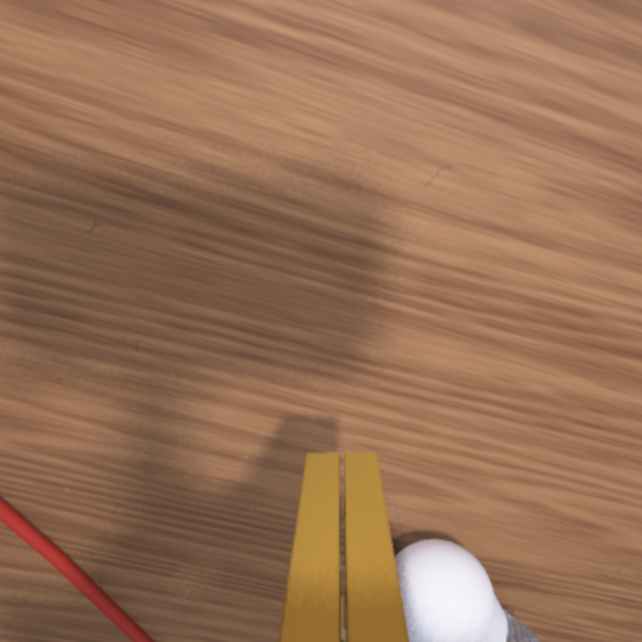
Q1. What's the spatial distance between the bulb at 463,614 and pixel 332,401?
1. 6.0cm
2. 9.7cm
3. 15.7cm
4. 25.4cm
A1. 1

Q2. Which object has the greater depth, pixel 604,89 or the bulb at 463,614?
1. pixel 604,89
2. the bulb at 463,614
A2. 2

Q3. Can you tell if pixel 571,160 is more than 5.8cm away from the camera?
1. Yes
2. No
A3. 1

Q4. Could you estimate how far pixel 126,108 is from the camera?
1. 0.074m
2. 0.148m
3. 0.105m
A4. 3

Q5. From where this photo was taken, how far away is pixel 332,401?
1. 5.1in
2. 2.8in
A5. 1

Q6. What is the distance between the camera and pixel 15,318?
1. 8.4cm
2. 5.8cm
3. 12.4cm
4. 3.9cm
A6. 3

